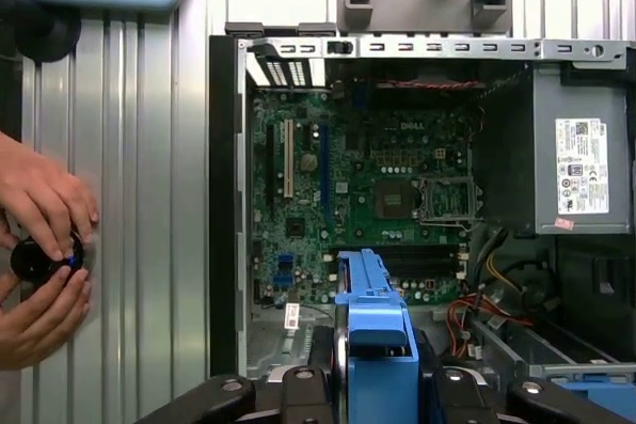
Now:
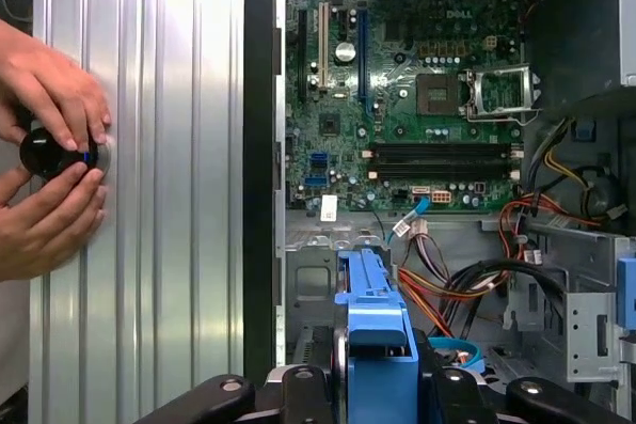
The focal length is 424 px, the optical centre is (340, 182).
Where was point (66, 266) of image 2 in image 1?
[55, 355]
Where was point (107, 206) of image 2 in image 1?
[92, 298]
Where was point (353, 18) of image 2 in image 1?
[316, 133]
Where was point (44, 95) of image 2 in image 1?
[34, 211]
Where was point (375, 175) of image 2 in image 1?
[335, 277]
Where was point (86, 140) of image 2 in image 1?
[71, 246]
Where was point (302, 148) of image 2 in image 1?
[270, 249]
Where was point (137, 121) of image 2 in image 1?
[119, 218]
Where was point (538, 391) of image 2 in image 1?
on the gripper
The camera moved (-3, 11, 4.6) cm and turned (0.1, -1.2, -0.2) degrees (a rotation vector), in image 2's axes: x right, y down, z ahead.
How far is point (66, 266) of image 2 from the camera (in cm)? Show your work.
Match in image 1: (55, 355)
Lens distortion: small
Corrected for the turn = (55, 355) rotated by (-0.1, 1.2, 0.2) degrees = (67, 353)
Disparity in y = 353 - 266 = 87 px
Pixels from centre = 353 - 182 = 171 px
Depth = (focal length * move down - pixels from centre * move ahead) / disparity = (424 * 11 - 171 * 4.6) / 87 = (4664 - 786.6) / 87 = 3877.4 / 87 = 44.6 cm
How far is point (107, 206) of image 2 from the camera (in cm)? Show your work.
Match in image 1: (92, 298)
Lens distortion: small
Corrected for the turn = (92, 298) rotated by (-0.1, 1.2, 0.2) degrees = (103, 297)
Disparity in y = 297 - 206 = 91 px
Pixels from centre = 297 - 182 = 115 px
Depth = (focal length * move down - pixels from centre * move ahead) / disparity = (424 * 11 - 115 * 4.6) / 91 = (4664 - 529) / 91 = 4135 / 91 = 45.4 cm
